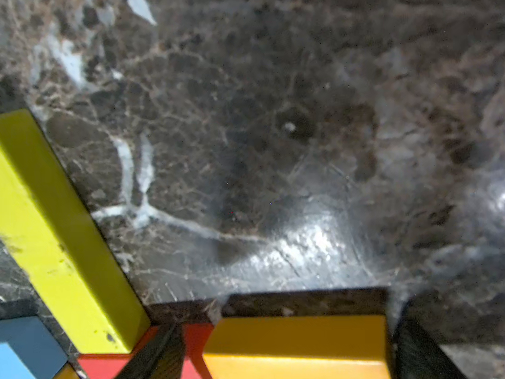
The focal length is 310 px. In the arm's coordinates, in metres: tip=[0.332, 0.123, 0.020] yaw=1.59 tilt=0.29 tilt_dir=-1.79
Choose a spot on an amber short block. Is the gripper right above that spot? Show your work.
Amber short block: pixel (298, 362)
Spot straight below the gripper: (288, 332)
Offset right in the picture ≈ 0.005 m
Offset up in the picture ≈ -0.003 m
Picture right, in the arm's axes = (cos(yaw), sin(yaw)) = (cos(1.59), sin(1.59)) = (-0.019, 1.000)
Picture up, in the arm's axes = (-sin(yaw), cos(yaw)) = (-1.000, -0.019)
Move = offset right × picture right + offset up × picture up = 0.005 × (-0.019, 1.000) + (-0.003) × (-1.000, -0.019) = (0.003, 0.005) m
New position = tip + move = (0.332, 0.123) + (0.003, 0.005) = (0.335, 0.128) m
Distance to move = √(0.003² + 0.005²) = 0.006 m
Lined up (within 0.02 m)? 0.006 < 0.02, so yes
